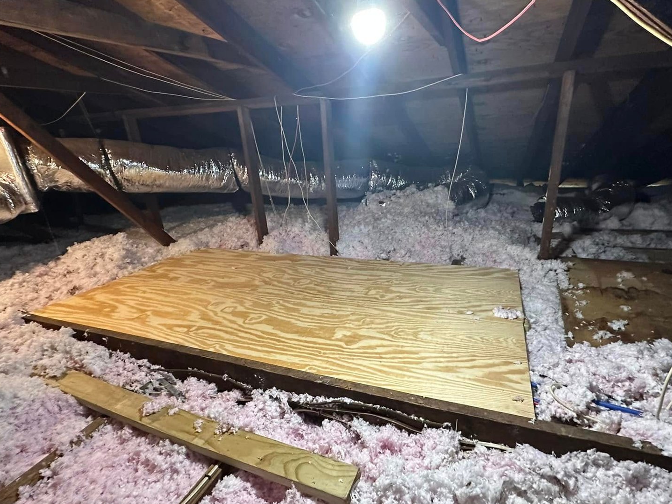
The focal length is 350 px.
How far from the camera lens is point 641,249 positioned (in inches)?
86.7

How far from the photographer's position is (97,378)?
1469 millimetres

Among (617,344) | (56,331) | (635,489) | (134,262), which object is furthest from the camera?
(134,262)

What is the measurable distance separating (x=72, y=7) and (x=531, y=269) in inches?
103

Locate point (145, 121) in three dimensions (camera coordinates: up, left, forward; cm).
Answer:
(133, 193, 367)

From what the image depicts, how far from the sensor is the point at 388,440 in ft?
3.51

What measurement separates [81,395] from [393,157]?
3248 millimetres

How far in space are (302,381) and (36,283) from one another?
2372 millimetres

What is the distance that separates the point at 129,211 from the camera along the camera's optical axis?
8.93 feet

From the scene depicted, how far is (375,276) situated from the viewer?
1999mm

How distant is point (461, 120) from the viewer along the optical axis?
2.82m

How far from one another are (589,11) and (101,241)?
3588 mm

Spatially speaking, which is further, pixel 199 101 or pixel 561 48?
pixel 199 101

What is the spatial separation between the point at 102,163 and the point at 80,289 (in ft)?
3.26

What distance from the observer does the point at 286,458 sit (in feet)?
3.31

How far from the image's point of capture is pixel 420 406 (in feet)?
3.55

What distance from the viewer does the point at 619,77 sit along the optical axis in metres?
2.07

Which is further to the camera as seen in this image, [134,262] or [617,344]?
[134,262]

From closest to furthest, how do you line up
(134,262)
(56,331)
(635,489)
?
(635,489)
(56,331)
(134,262)

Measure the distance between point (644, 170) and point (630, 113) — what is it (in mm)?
1122

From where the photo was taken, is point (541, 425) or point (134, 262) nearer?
point (541, 425)

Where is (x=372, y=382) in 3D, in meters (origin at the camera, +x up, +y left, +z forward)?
(-0.45, -0.13, 1.20)

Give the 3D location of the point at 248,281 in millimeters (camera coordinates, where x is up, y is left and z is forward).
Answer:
(-174, 499, 2045)
